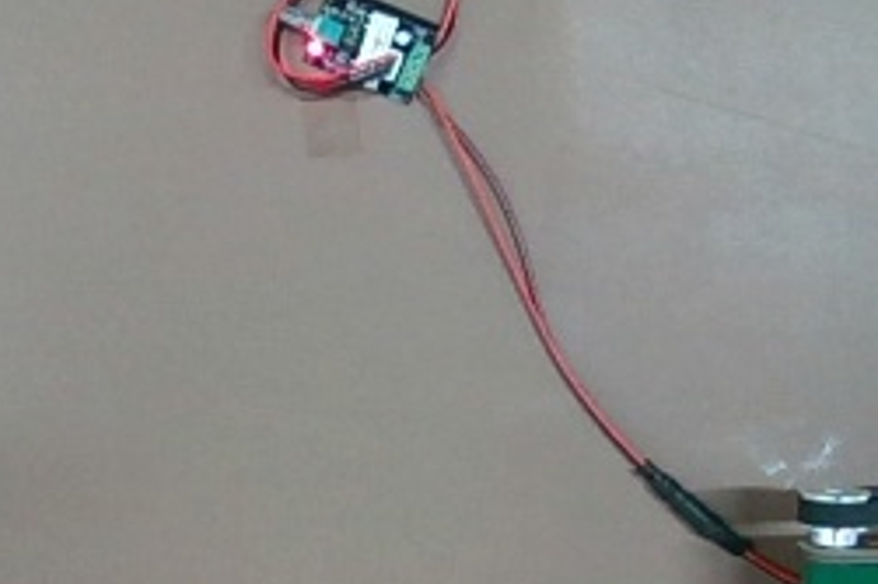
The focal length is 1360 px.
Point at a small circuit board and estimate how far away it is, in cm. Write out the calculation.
Position in the image: (355, 33)
Edge pixels: (309, 17), (425, 67)
Size in pixels = √((425 − 309)² + (67 − 17)²) = 126 px
Actual size ≈ 5.3 cm
Depth = focal length × actual size ÷ size in pixels = 1360 × 5.3 ÷ 126 = 57.2 cm
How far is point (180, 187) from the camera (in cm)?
58.3
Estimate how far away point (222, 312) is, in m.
0.589
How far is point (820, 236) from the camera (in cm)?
58.5
